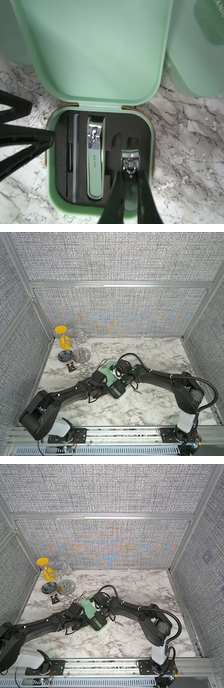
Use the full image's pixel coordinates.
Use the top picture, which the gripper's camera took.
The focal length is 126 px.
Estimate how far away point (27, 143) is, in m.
0.090
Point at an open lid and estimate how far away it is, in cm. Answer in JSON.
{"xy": [95, 48], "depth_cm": 9.1}
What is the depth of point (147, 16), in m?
0.082
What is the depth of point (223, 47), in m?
0.106
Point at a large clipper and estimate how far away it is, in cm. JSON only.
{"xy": [94, 164], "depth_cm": 12.9}
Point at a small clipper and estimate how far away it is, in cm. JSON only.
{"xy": [130, 161], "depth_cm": 9.0}
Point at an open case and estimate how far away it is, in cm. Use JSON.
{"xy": [75, 210], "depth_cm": 13.3}
